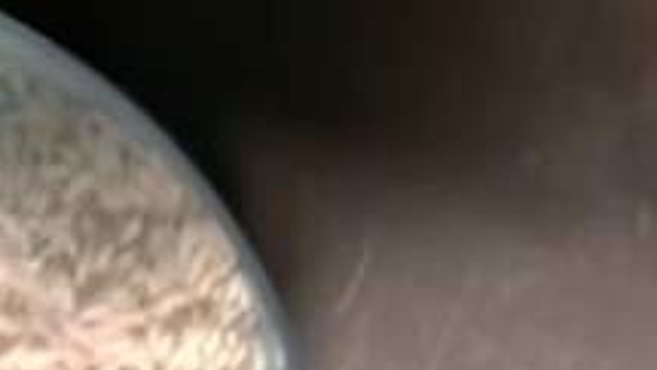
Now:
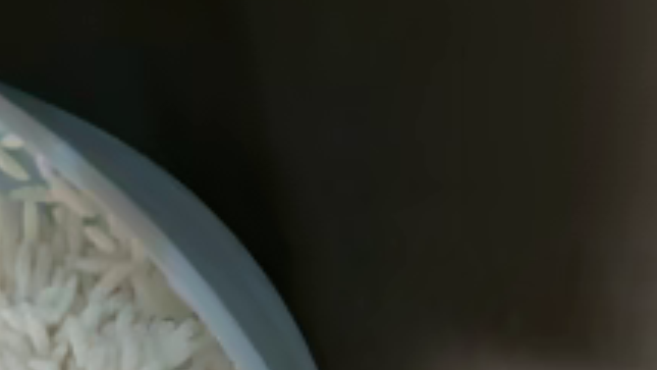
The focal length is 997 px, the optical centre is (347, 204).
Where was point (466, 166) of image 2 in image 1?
[259, 64]
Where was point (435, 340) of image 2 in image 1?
[247, 202]
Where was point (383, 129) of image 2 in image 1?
[193, 39]
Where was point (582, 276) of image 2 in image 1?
[354, 144]
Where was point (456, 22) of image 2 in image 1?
out of view
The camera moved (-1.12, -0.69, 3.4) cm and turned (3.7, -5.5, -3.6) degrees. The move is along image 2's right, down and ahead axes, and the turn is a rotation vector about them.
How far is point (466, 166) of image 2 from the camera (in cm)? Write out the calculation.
Match in image 1: (259, 64)
Lens distortion: small
Corrected for the turn = (259, 64) rotated by (-3.7, 5.5, 3.6) degrees = (362, 127)
Shift in x = 362 − 466 = -104 px
Pixels from centre = 362 − 347 = 15 px
Depth = (focal length × move right − pixels from centre × move ahead) ÷ shift = (997 × (-1.12) − 15 × 3.4) ÷ (-104) = (-1116.64 − 51) ÷ (-104) = -1167.64 ÷ (-104) = 11.2 cm
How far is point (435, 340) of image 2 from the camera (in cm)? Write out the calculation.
Match in image 1: (247, 202)
Lens distortion: small
Corrected for the turn = (247, 202) rotated by (-3.7, 5.5, 3.6) degrees = (341, 263)
Shift in x = 341 − 435 = -94 px
Pixels from centre = 341 − 347 = -6 px
Depth = (focal length × move right − pixels from centre × move ahead) ÷ shift = (997 × (-1.12) − (-6) × 3.4) ÷ (-94) = (-1116.64 − (-20.4)) ÷ (-94) = -1096.24 ÷ (-94) = 11.7 cm
